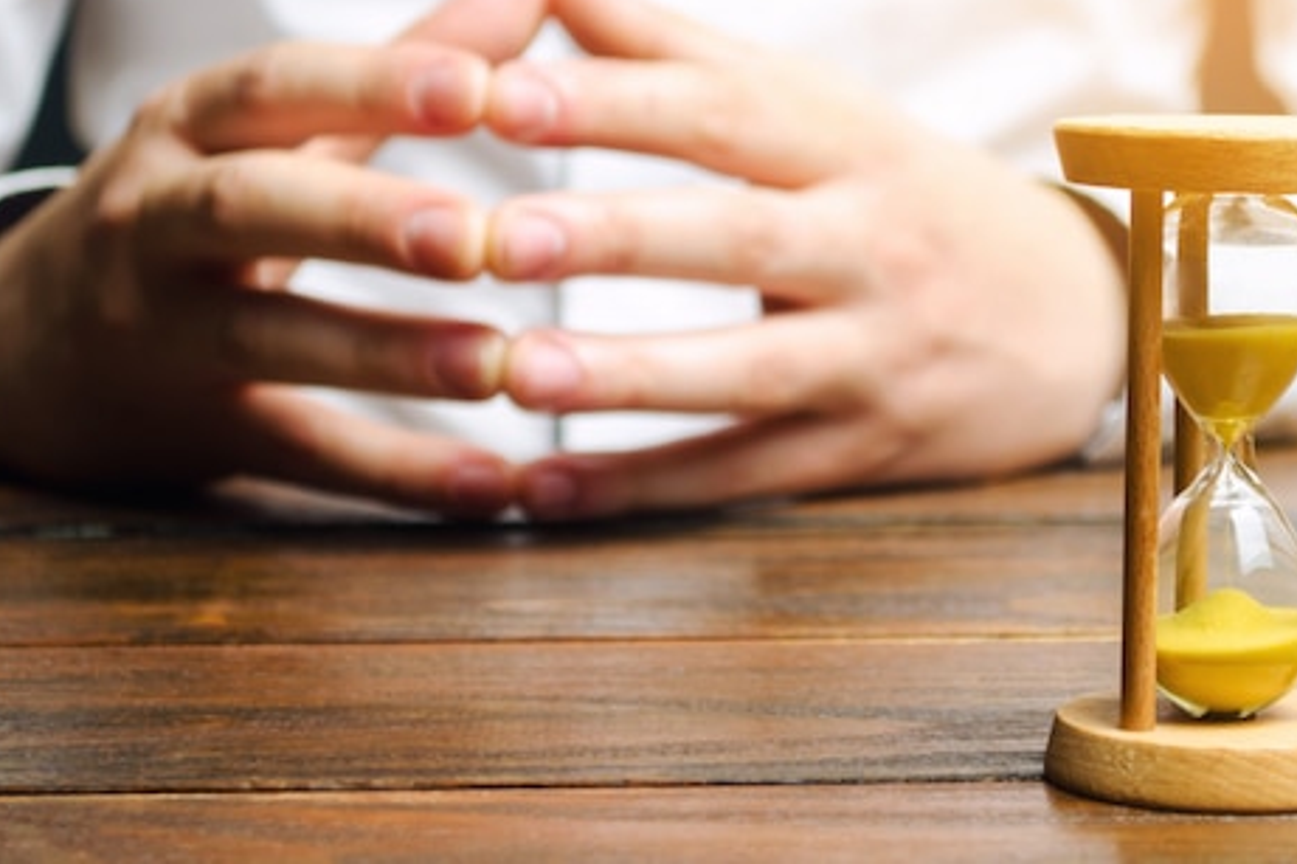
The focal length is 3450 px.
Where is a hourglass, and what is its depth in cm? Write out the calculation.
Position in the image: (1225, 516)
Endpoints: (1230, 809), (1242, 116)
Span in the image = √((1242 − 1230)² + (809 − 116)²) = 693 px
Real span ≈ 13.0 cm
Distance from the camera = focal length × real span / span in the image = 3450 × 13.0 / 693 = 64.7 cm
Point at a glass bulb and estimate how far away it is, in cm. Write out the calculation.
Position in the image: (1225, 505)
Endpoints: (1230, 713), (1242, 195)
Span in the image = √((1242 − 1230)² + (713 − 195)²) = 518 px
Real span ≈ 9.8 cm
Distance from the camera = focal length × real span / span in the image = 3450 × 9.8 / 518 = 65.3 cm
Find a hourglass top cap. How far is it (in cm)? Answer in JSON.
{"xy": [1233, 153], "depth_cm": 62.6}
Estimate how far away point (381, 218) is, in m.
0.877
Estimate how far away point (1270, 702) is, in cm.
65.7
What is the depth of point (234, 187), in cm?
91.1
